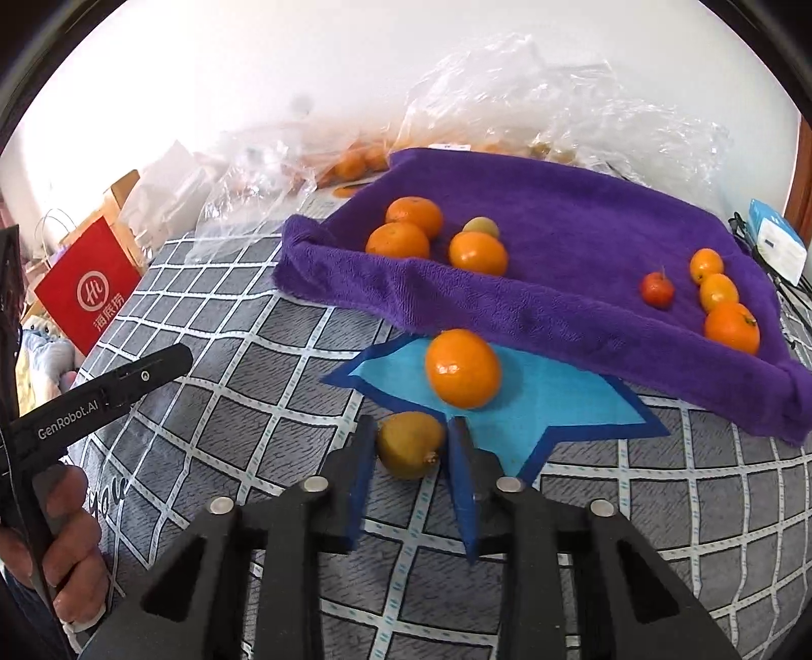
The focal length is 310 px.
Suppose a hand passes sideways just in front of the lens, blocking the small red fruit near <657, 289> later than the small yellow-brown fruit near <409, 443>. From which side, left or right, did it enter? left
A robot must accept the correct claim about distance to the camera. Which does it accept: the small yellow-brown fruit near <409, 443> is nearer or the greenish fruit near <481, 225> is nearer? the small yellow-brown fruit is nearer
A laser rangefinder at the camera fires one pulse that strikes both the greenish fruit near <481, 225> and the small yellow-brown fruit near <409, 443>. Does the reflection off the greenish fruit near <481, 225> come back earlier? no
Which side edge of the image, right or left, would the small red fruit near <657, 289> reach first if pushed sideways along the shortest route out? right
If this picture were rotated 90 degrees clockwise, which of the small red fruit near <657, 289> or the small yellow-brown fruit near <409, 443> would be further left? the small yellow-brown fruit
